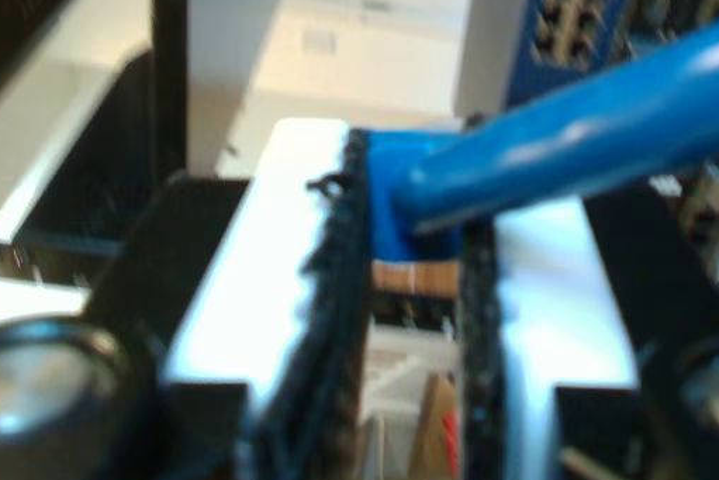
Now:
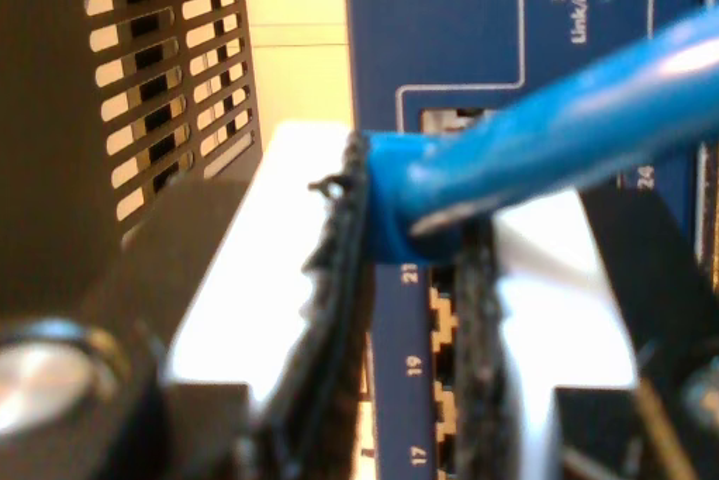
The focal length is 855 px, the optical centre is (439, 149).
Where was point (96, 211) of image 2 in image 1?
out of view
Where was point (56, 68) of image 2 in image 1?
out of view
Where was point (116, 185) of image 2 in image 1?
out of view
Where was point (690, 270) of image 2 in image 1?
on the gripper
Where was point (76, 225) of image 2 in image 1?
out of view
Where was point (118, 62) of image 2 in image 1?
out of view
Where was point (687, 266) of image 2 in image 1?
on the gripper
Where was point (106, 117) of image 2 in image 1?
out of view
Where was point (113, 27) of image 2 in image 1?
out of view
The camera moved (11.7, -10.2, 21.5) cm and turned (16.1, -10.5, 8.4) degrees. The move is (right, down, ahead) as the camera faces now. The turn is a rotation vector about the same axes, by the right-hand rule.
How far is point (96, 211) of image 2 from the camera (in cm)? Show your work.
Same point in image 1: out of view, so can't triangulate
Depth by eye ≈ 33.9 cm
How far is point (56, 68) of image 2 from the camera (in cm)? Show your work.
Same point in image 1: out of view, so can't triangulate
Depth by eye ≈ 31.7 cm
